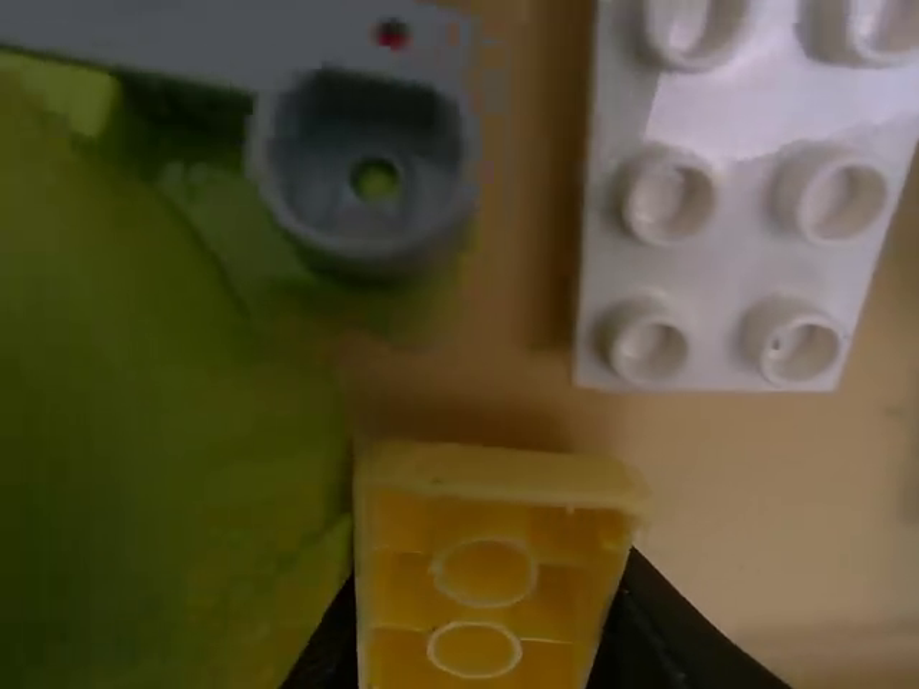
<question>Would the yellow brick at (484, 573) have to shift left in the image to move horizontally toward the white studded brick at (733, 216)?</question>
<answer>no</answer>
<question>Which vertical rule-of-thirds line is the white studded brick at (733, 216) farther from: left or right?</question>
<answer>left</answer>
